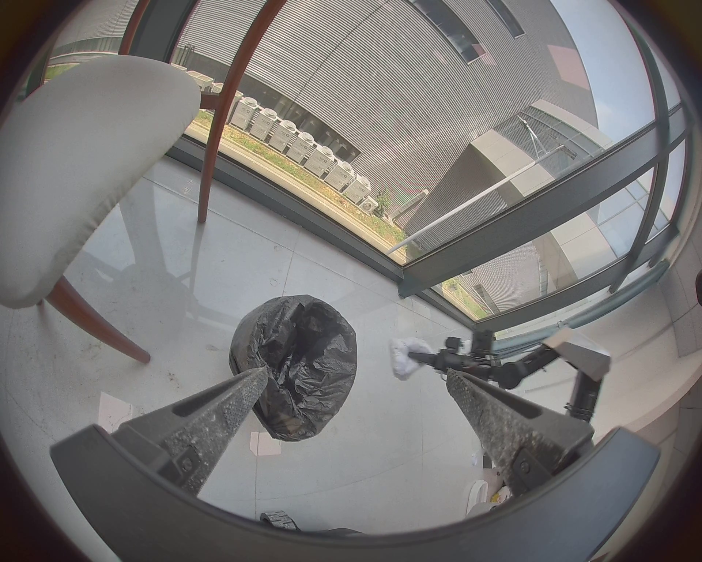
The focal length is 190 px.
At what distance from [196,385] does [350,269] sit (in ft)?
2.32

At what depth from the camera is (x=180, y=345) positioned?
13.60 inches

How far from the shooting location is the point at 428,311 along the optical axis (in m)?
1.25

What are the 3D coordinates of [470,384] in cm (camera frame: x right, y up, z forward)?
(5.3, -4.7, 7.0)

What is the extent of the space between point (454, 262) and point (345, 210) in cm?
57.7

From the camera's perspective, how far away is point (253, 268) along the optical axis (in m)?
0.56

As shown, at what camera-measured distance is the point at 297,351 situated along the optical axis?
0.35 metres

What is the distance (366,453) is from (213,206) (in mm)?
1015

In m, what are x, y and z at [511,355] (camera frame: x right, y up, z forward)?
(2.140, -0.999, 1.971)

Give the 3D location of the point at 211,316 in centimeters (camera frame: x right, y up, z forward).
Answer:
(-36.7, -9.2, 42.3)

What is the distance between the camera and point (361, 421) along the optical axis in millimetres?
594

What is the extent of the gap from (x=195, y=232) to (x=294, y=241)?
350 mm

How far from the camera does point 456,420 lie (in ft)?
3.35

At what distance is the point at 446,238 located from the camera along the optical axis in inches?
35.62

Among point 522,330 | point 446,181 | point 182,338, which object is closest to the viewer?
point 182,338

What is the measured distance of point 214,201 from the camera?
525mm

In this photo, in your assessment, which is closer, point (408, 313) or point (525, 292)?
point (408, 313)

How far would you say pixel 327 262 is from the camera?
783mm

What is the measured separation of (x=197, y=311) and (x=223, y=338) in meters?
0.10

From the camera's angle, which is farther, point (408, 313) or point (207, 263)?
point (408, 313)

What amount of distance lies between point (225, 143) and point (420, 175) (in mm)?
731

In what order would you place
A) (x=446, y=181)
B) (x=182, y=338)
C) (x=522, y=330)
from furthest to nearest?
(x=522, y=330) → (x=446, y=181) → (x=182, y=338)

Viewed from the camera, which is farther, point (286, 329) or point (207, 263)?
point (207, 263)
